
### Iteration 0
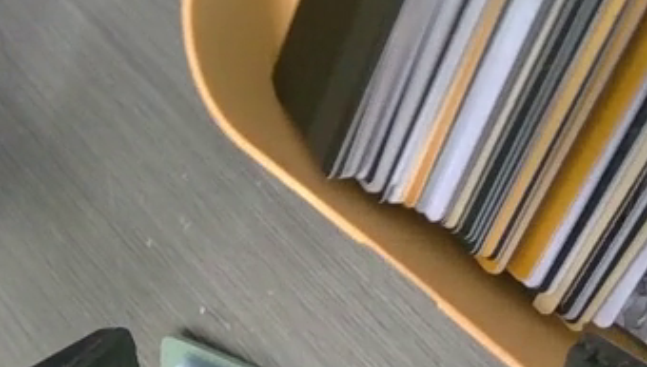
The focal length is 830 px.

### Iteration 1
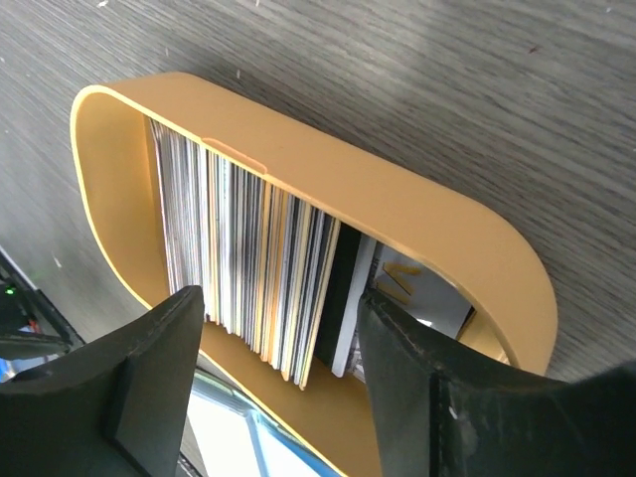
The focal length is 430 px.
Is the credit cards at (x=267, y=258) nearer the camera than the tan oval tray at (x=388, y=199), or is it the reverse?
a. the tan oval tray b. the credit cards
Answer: a. the tan oval tray
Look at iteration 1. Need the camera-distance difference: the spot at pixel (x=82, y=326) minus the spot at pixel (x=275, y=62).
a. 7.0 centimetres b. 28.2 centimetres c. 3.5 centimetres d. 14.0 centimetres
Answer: b. 28.2 centimetres
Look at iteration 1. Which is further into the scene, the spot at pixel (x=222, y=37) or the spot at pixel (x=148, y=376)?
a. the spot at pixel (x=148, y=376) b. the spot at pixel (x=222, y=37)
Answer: b. the spot at pixel (x=222, y=37)
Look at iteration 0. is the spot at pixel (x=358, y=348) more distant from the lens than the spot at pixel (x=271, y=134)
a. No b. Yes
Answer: b. Yes
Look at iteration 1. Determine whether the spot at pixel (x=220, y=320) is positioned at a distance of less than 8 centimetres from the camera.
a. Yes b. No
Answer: b. No
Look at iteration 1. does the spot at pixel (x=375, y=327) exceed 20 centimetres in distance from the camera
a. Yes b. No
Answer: b. No
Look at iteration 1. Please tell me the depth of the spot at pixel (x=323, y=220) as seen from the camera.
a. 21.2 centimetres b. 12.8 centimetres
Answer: b. 12.8 centimetres
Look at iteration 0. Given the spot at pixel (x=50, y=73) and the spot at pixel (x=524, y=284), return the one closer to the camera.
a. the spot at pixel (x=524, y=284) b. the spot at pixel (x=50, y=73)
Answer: a. the spot at pixel (x=524, y=284)
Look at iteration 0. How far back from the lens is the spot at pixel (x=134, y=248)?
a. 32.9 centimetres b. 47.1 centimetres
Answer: a. 32.9 centimetres
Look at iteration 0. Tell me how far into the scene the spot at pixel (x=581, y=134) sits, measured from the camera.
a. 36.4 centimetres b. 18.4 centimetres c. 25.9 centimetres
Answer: b. 18.4 centimetres
